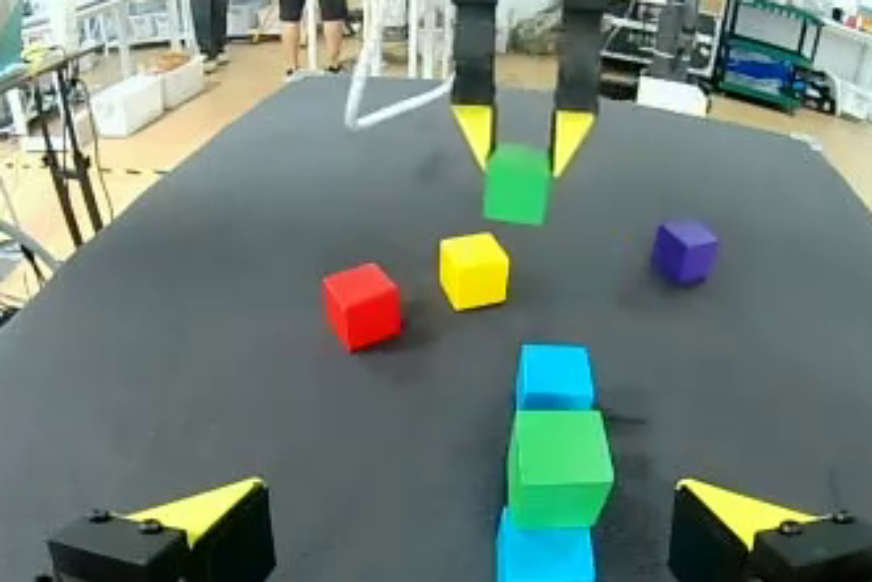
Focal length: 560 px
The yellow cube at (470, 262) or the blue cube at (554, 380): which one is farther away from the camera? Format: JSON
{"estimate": "yellow cube"}
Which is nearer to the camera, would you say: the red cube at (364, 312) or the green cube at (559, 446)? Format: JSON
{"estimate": "green cube"}
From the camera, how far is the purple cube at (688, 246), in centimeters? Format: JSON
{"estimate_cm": 33.6}
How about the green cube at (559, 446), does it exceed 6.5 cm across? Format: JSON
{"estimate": false}
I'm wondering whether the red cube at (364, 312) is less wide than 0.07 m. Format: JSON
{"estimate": true}
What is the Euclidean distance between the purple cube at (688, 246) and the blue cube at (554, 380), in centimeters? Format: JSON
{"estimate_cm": 15.5}
